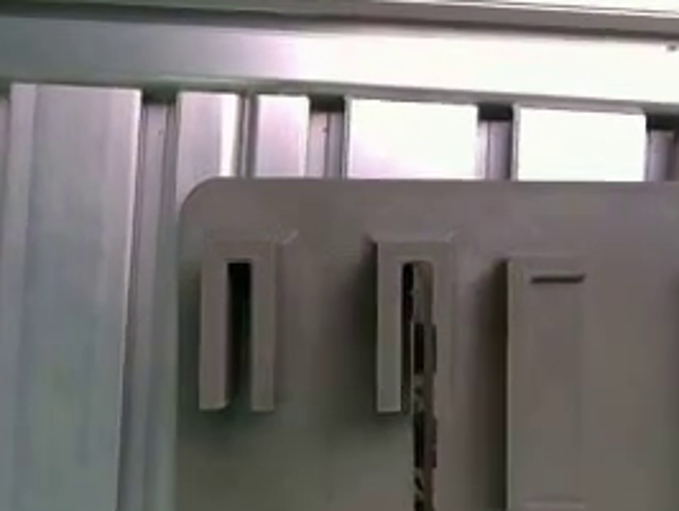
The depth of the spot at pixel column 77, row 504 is 234 millimetres.
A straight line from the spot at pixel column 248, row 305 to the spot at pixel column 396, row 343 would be 32 millimetres long.
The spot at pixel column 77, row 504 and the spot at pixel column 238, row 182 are 83 millimetres apart.
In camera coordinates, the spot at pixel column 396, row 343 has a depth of 214 millimetres.
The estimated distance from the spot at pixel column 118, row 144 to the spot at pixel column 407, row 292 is 77 millimetres.
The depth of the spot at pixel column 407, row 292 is 212 millimetres.
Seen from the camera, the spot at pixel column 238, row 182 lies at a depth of 230 millimetres.
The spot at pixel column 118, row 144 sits 236 millimetres from the camera.
